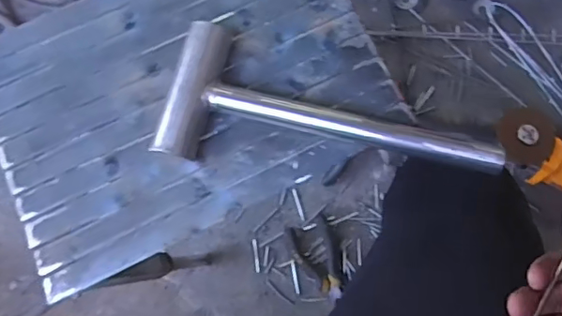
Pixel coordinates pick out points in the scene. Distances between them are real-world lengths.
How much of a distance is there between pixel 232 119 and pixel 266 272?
42.1cm

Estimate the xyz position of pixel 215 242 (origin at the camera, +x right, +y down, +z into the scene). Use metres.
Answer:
(-0.095, 0.130, 0.880)

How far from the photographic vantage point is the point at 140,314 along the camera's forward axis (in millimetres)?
885

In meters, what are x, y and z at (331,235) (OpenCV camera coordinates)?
(0.085, 0.121, 0.848)

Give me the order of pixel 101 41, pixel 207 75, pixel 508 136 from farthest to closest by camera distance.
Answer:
1. pixel 508 136
2. pixel 101 41
3. pixel 207 75

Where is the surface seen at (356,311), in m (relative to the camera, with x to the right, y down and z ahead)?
(0.065, 0.127, 0.448)

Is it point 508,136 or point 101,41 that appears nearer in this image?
point 101,41

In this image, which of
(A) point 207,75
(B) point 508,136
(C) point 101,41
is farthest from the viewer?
(B) point 508,136

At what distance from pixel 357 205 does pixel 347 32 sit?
0.42 metres

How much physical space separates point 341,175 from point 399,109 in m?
0.40

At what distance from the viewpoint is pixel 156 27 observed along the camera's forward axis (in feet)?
1.73

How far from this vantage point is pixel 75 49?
0.53 meters

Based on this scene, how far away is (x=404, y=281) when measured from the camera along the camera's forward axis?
0.45 meters

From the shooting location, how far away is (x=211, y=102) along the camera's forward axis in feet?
1.55

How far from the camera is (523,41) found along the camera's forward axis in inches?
32.32

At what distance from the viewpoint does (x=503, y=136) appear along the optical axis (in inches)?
28.64

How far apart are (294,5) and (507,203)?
0.28m

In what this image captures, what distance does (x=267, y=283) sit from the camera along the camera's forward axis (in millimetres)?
863

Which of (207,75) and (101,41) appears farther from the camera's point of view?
(101,41)

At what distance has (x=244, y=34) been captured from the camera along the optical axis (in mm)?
510

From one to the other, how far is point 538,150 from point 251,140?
1.519ft

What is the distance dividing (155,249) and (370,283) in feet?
0.61
